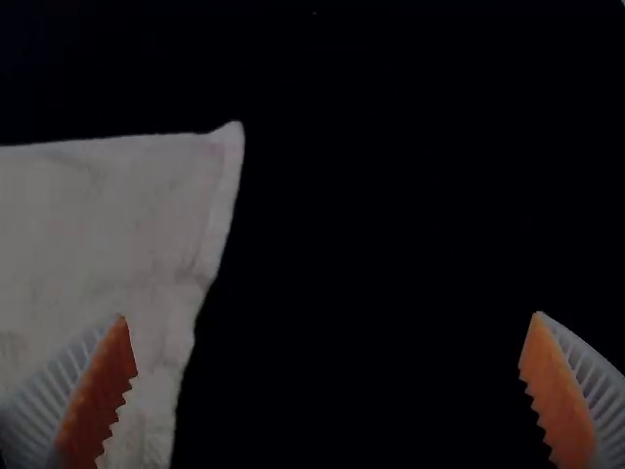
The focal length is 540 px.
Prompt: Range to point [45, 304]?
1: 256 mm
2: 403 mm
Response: 1: 256 mm

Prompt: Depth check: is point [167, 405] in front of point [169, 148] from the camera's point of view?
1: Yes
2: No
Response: 1: Yes

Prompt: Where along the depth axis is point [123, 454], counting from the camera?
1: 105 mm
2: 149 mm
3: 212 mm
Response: 3: 212 mm

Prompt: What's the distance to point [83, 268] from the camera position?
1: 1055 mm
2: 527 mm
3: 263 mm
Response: 3: 263 mm

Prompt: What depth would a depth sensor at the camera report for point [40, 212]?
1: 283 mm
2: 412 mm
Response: 1: 283 mm

